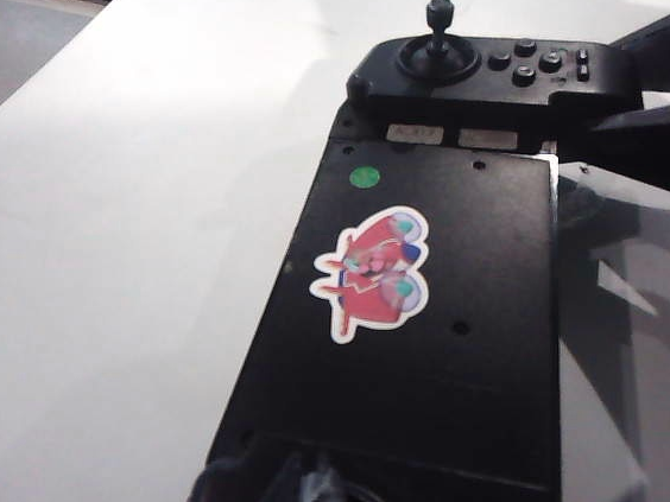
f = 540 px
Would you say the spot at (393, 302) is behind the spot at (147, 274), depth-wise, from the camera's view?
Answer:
No.
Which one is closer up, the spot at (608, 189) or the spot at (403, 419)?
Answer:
spot at (403, 419)
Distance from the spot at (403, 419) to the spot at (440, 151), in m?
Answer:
0.098
